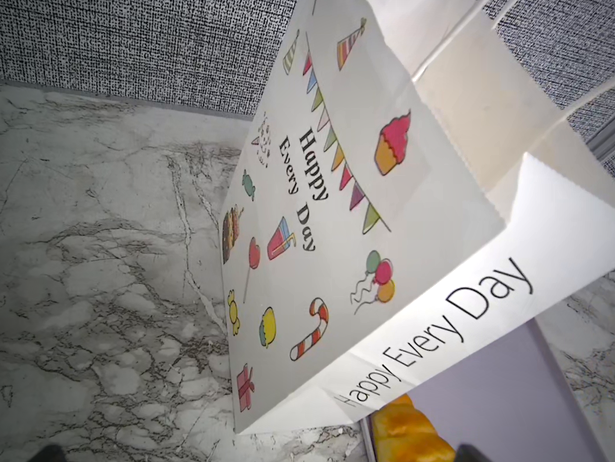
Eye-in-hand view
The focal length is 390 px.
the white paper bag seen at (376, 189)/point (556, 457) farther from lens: point (556, 457)
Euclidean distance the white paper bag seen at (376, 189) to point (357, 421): 26.2 centimeters
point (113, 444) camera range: 27.3 centimeters
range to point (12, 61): 44.0 centimeters
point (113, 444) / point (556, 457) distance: 42.4 centimeters
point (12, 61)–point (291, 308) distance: 47.1 centimeters
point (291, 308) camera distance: 24.0 centimeters
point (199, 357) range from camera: 33.7 centimeters
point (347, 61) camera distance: 19.1 centimeters
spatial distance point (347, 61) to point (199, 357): 25.9 centimeters
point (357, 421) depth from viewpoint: 35.9 centimeters
